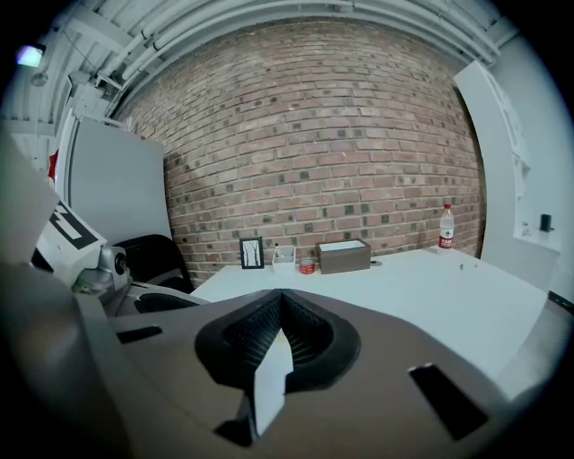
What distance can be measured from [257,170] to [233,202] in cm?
19.1

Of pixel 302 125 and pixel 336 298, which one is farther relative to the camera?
pixel 302 125

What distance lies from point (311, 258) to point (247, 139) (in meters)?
0.65

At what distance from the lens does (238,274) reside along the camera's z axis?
1.889 ft

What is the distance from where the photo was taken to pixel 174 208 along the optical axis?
27.07 inches

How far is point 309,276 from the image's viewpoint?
0.50 metres

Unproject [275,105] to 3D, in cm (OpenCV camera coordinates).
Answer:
(-4.6, -58.0, 52.7)

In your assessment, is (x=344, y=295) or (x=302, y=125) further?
(x=302, y=125)

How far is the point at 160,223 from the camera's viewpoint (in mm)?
564

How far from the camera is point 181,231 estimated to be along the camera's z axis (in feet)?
2.31

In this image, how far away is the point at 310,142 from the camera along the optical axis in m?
0.54

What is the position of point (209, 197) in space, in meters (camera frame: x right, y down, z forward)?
(-0.395, -0.143, 0.644)

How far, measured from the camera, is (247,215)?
63.3 cm

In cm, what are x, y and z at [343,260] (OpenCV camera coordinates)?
(21.7, 13.2, 47.6)

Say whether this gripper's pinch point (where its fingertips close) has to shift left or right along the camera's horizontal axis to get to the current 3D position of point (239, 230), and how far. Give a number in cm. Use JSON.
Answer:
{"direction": "left", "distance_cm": 21.8}

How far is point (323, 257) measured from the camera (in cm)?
48.5

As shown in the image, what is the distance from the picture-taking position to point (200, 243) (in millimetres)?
696

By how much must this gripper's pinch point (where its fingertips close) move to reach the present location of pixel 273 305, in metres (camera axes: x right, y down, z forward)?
(-0.002, 0.007, -0.015)

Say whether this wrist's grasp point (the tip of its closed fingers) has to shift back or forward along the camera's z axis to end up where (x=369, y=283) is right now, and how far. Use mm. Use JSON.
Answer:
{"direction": "forward", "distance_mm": 277}

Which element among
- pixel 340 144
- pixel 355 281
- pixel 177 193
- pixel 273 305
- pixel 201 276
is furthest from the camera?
pixel 201 276

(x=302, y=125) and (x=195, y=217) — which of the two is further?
(x=195, y=217)

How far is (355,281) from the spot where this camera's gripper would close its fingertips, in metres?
0.42

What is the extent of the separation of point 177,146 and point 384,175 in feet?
3.75

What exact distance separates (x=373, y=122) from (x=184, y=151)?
1016 mm

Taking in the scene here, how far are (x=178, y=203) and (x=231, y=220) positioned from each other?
14.96 inches

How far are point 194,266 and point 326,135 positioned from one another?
1.02 metres

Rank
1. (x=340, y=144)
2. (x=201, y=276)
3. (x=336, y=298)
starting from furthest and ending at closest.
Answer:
(x=201, y=276) → (x=340, y=144) → (x=336, y=298)
